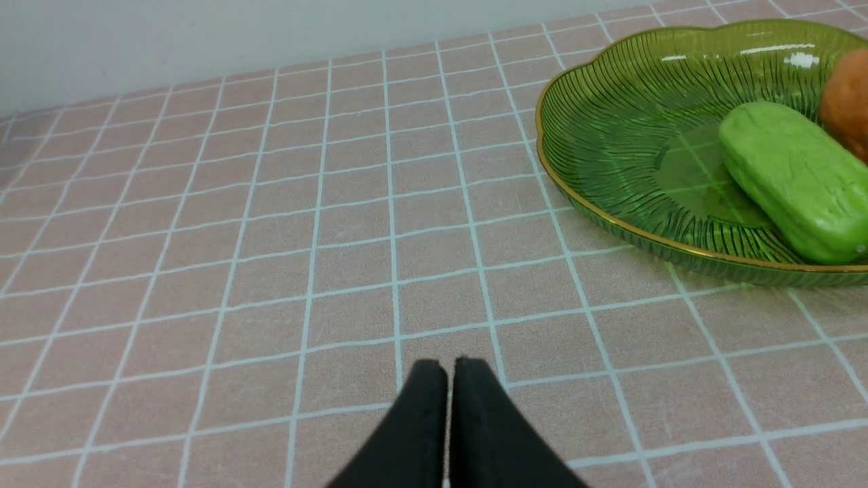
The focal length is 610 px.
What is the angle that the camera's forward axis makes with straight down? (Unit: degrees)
49
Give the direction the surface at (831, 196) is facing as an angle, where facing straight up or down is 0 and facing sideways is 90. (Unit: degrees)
19
